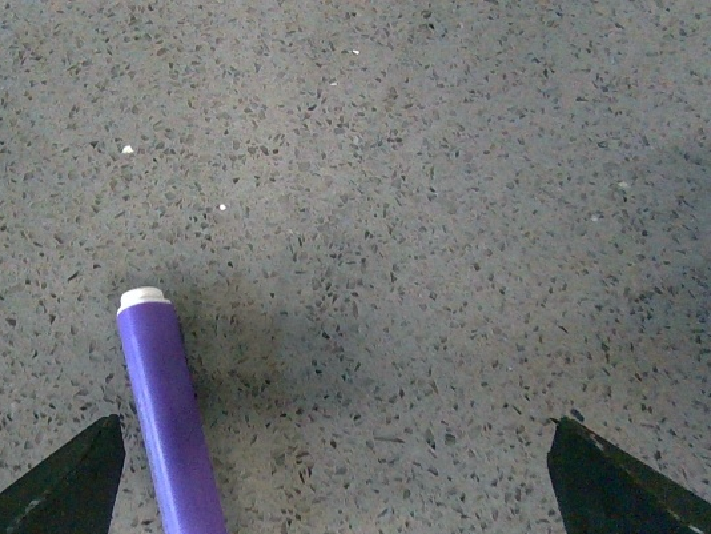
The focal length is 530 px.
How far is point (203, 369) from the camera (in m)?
0.153
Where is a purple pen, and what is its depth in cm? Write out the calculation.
Position in the image: (171, 420)
Edge pixels: (152, 473), (209, 459)
Size in pixels = √((209 - 152)² + (473 - 459)²) = 59 px
True size ≈ 1.5 cm
Depth = focal length × true size / size in pixels = 530 × 1.5 / 59 = 13.5 cm
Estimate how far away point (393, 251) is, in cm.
16.4
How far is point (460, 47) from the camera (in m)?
0.183
